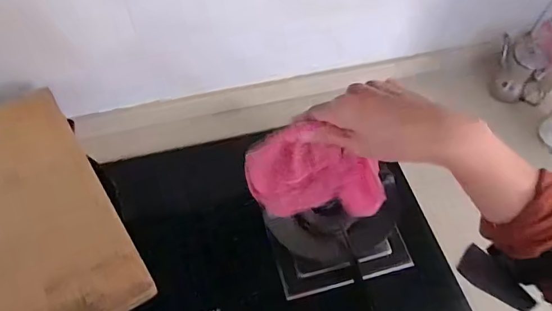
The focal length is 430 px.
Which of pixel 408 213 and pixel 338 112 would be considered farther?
pixel 408 213

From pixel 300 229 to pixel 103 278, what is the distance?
315 mm

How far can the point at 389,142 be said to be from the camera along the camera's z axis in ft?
1.112

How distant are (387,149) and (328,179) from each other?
0.098 metres

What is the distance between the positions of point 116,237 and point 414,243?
468mm

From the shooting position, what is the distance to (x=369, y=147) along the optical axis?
0.349 meters

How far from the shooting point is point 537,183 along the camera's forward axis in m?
0.331

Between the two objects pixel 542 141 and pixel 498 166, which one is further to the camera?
pixel 542 141

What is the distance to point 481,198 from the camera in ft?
1.163

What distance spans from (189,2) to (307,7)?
232mm

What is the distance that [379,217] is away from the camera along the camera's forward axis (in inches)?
28.32

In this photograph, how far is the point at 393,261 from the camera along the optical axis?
0.709 m

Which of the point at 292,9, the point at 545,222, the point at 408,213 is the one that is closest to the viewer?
the point at 545,222

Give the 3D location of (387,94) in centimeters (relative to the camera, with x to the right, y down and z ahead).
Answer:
(9.4, -5.1, 35.9)

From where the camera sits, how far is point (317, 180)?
0.437m

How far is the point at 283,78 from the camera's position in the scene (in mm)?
911

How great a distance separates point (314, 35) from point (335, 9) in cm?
6.4

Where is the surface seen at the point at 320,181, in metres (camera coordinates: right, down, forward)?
(0.045, 0.027, 0.436)

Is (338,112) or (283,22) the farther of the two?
(283,22)

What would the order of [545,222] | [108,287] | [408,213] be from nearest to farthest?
1. [545,222]
2. [108,287]
3. [408,213]

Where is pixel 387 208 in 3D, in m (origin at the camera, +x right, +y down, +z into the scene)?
(0.189, 0.090, 0.723)

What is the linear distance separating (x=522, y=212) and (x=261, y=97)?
2.103 feet

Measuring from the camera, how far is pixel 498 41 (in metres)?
0.894
